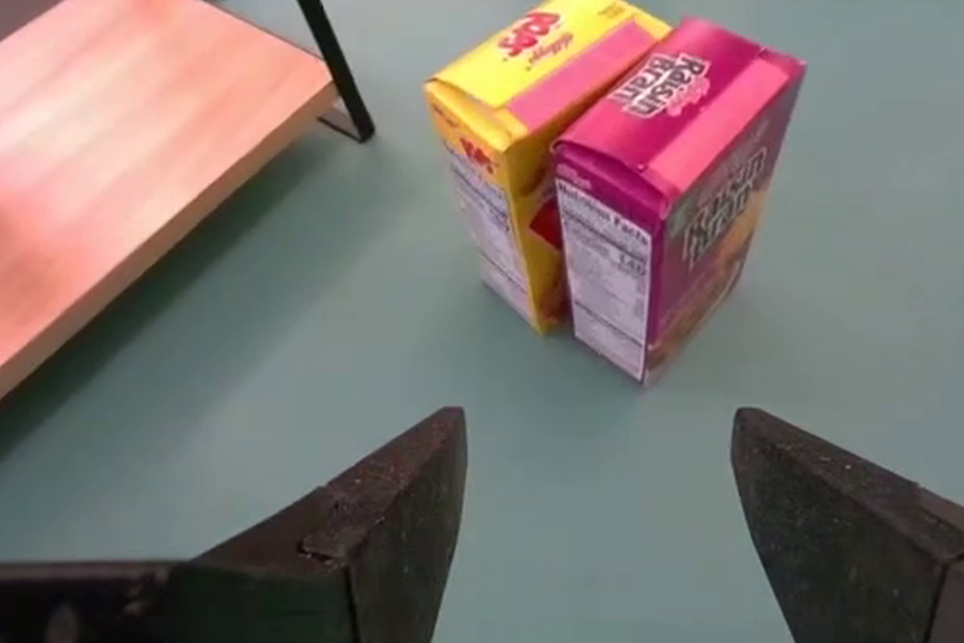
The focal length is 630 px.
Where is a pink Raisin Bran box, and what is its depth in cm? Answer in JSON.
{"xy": [668, 149], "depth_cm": 17.0}
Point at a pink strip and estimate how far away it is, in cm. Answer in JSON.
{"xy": [591, 68], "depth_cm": 19.2}
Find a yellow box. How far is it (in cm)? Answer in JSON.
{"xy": [520, 87], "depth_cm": 18.8}
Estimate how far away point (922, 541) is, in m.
0.062
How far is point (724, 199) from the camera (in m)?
0.201
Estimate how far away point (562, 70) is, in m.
0.191
